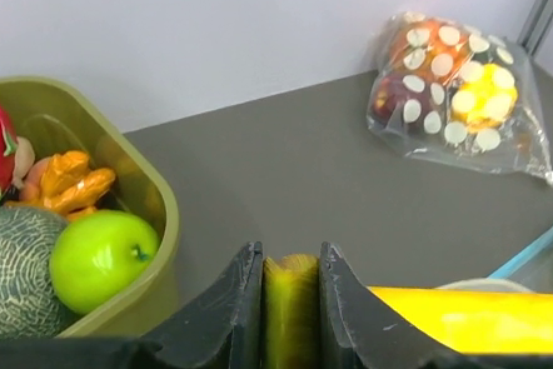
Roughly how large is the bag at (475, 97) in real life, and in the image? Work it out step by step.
Real size ≈ 22.5 cm
Edges: (376, 78), (541, 110)
Size in the image = √((541 − 376)² + (110 − 78)²) = 168 px
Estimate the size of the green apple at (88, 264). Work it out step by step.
Real size ≈ 7.7 cm
Edges: (57, 296), (137, 217)
Size in the image = √((137 − 57)² + (296 − 217)²) = 112 px
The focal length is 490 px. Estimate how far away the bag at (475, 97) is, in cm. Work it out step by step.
Depth = focal length × real size ÷ size in the image = 490 × 22.5 ÷ 168 = 65.6 cm
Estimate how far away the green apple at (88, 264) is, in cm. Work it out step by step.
Depth = focal length × real size ÷ size in the image = 490 × 7.7 ÷ 112 = 33.7 cm
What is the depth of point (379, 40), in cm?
71.2
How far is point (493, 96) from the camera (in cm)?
63.0
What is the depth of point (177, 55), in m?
0.59
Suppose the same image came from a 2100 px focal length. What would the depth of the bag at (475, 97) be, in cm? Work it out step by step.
Depth = focal length × real size ÷ size in the image = 2100 × 22.5 ÷ 168 = 281.2 cm
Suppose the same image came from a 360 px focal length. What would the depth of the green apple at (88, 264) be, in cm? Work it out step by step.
Depth = focal length × real size ÷ size in the image = 360 × 7.7 ÷ 112 = 24.8 cm
